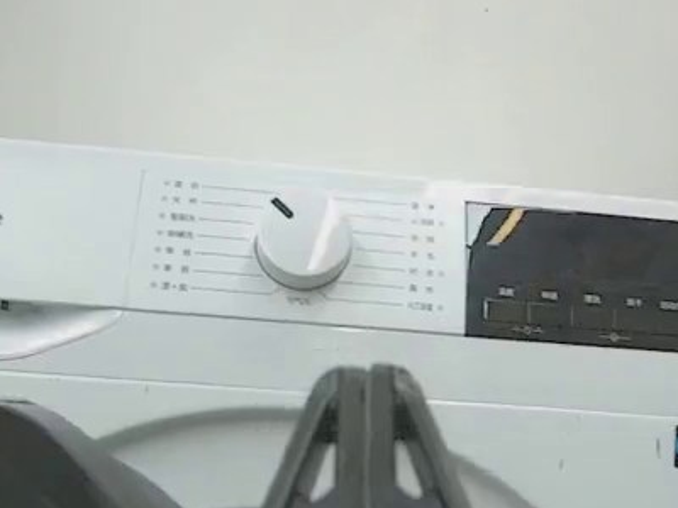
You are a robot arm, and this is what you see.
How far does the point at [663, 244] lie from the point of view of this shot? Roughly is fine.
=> 20 inches
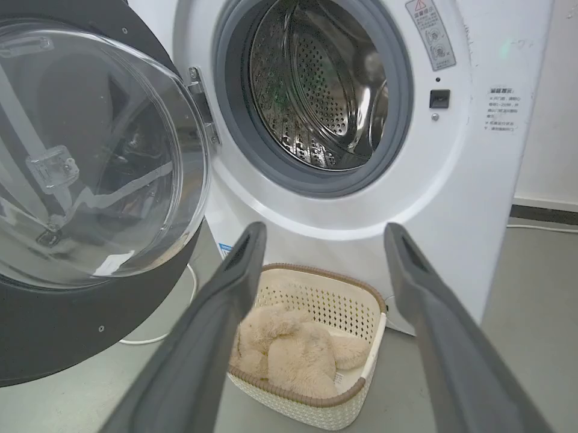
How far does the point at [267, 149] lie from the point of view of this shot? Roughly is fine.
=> 23 inches
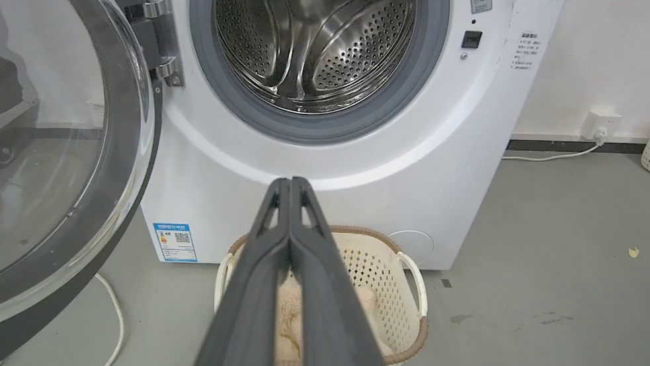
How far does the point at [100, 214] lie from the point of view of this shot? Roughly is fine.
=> 12 inches
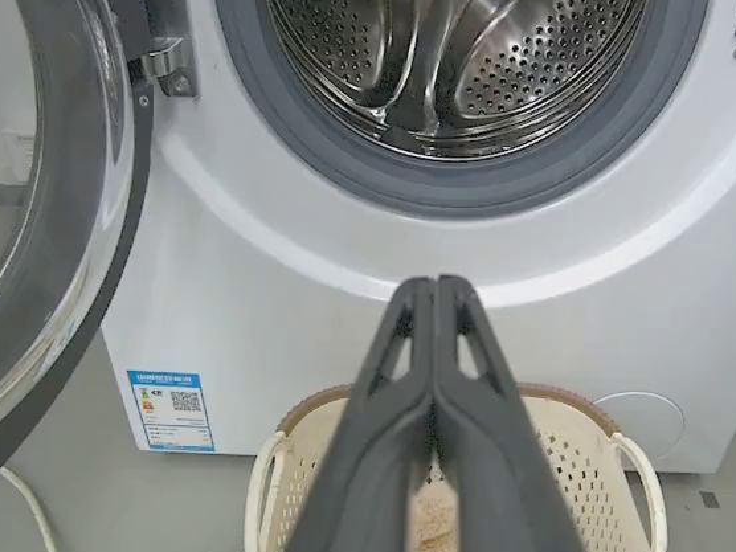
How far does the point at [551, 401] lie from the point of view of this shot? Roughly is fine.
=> 23 inches
